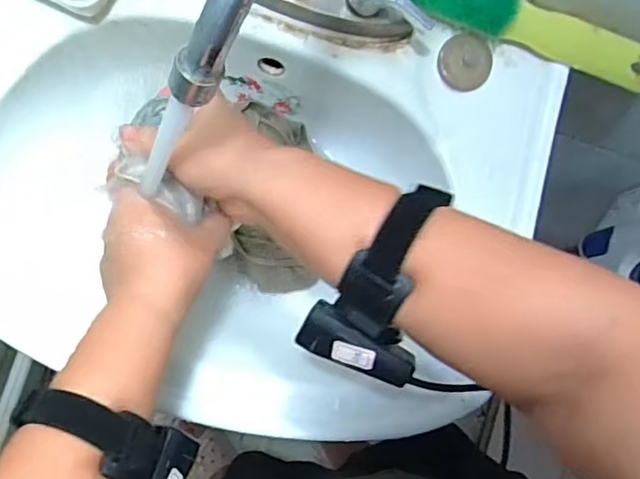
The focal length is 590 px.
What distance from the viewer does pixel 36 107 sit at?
45.7 cm

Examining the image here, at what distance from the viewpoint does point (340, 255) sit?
1.087 feet

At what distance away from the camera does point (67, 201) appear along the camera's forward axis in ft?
1.51

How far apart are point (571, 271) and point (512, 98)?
0.26 m

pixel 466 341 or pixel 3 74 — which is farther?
pixel 3 74

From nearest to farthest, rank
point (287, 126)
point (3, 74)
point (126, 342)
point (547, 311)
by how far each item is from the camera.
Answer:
point (547, 311)
point (126, 342)
point (3, 74)
point (287, 126)

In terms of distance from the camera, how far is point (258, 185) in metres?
0.35

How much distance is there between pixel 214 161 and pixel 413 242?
12.7cm

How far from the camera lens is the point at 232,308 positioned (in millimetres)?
528

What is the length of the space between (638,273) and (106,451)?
0.69m

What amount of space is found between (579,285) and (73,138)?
0.38 meters

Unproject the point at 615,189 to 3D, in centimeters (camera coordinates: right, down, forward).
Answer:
(36.7, -6.0, 83.2)

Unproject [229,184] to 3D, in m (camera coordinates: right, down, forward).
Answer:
(-0.055, -0.032, 0.351)

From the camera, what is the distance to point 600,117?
694mm

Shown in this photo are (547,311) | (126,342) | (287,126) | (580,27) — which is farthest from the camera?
(287,126)

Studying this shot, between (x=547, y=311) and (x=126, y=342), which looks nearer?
(x=547, y=311)

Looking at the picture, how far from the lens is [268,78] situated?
1.747ft

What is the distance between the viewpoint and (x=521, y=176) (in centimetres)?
51.5

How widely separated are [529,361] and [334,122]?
0.32 m

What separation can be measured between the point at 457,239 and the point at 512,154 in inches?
9.47

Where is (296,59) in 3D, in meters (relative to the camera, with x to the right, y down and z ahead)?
(-0.022, -0.147, 0.500)

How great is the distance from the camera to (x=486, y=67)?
1.677ft
